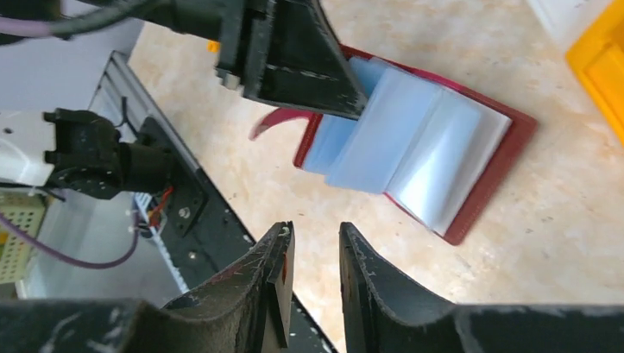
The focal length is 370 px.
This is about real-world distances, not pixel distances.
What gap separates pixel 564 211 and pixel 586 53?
0.097m

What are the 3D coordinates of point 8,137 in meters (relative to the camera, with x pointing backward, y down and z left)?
(-0.359, -0.037, 0.288)

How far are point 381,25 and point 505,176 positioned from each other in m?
0.173

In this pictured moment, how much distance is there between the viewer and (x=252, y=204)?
0.412 meters

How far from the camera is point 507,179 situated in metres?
0.255

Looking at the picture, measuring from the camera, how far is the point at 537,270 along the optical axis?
238 mm

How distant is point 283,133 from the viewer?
1.293 ft

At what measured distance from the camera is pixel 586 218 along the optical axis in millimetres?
224

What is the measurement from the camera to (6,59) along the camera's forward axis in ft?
1.948

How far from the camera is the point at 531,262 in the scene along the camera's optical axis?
0.240m

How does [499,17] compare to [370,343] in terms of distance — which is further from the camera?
[499,17]

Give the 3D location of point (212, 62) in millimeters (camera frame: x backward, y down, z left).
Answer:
(-490, -148, 129)

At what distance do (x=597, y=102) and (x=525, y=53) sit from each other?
7.3cm

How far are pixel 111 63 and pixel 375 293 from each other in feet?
2.428

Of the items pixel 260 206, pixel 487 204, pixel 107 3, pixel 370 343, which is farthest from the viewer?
pixel 260 206

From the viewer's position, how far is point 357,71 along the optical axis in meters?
0.246

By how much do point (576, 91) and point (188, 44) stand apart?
0.473 meters

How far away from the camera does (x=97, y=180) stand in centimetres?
41.3

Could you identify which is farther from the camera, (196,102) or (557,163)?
(196,102)

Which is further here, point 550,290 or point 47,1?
point 550,290

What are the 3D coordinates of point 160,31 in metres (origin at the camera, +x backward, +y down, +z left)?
(-0.586, -0.225, 0.234)

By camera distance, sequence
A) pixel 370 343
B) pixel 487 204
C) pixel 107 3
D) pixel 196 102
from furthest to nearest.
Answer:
1. pixel 196 102
2. pixel 487 204
3. pixel 107 3
4. pixel 370 343
